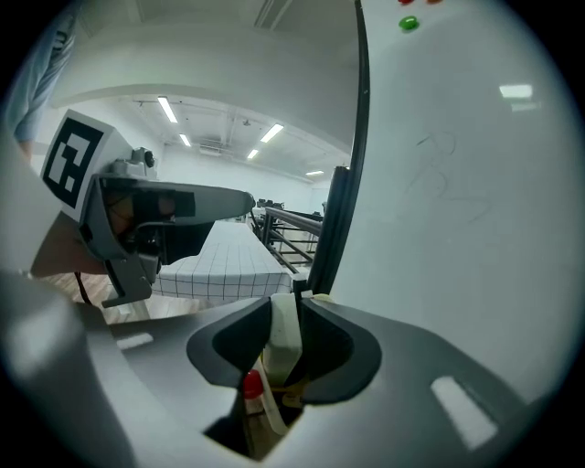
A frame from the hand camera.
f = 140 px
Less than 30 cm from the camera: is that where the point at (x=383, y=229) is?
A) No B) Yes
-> B
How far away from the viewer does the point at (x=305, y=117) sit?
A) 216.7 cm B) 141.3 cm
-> B
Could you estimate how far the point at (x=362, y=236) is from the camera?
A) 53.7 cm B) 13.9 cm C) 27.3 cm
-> B
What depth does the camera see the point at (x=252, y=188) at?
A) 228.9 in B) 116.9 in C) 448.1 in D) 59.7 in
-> A
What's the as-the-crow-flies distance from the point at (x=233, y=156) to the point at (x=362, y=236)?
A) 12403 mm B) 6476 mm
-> B
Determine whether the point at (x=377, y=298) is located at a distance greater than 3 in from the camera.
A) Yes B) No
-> A
